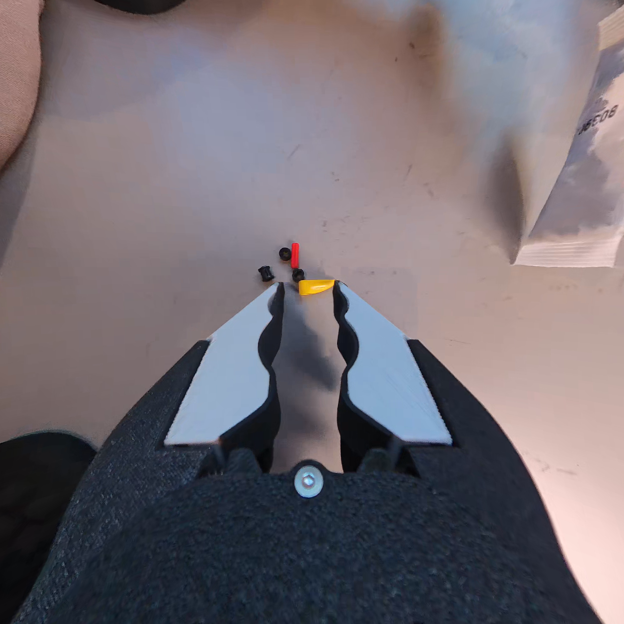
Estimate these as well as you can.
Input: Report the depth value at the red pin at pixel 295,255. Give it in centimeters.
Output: Estimated at 16.1 cm.
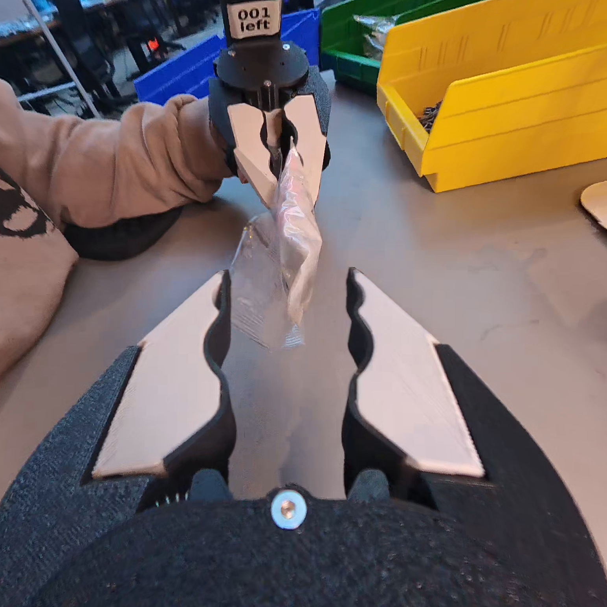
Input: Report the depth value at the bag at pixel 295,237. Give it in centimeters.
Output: Estimated at 15.8 cm.
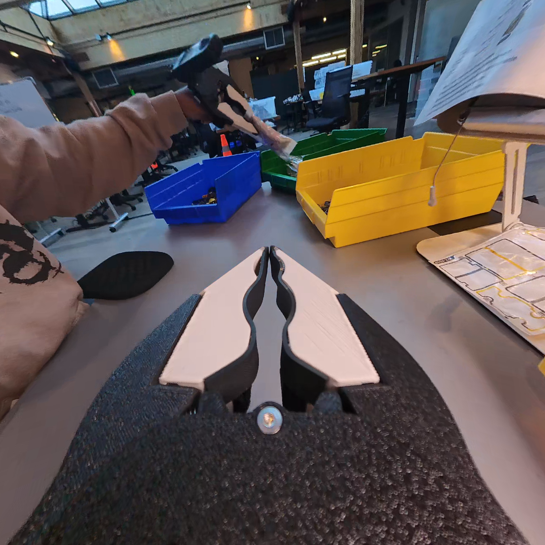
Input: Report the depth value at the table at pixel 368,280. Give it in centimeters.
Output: Estimated at 30.5 cm.
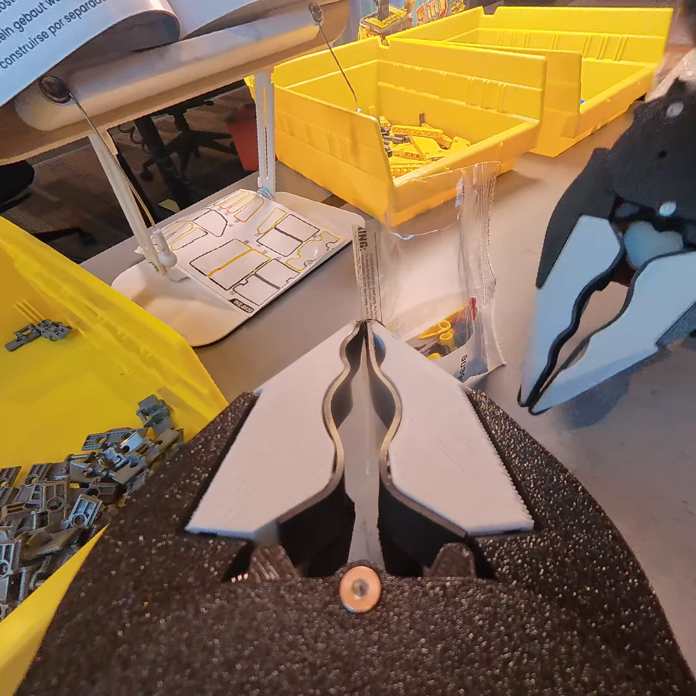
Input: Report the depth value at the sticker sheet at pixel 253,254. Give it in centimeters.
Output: Estimated at 35.2 cm.
